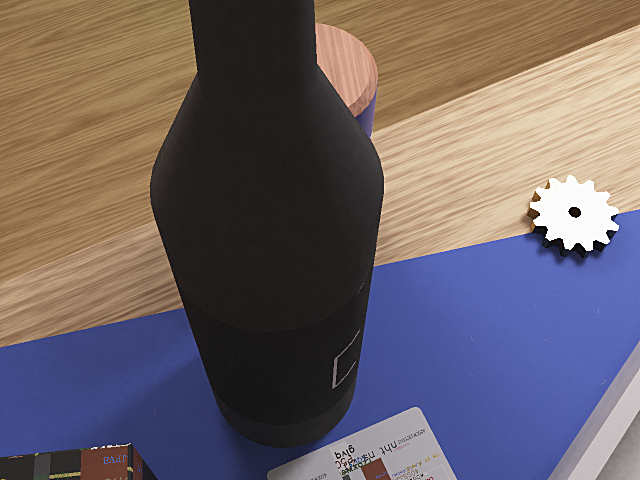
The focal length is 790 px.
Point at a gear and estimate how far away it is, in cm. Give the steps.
Pixel: (566, 227)
Edge pixels: (532, 197), (613, 235)
Apparent size = √((613 - 532)² + (235 - 197)²) = 89 px
True size ≈ 5.1 cm
Distance = focal length · true size / apparent size = 790 · 5.1 / 89 = 45.3 cm
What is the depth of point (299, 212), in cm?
22.4
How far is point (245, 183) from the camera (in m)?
0.216
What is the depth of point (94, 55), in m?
1.437
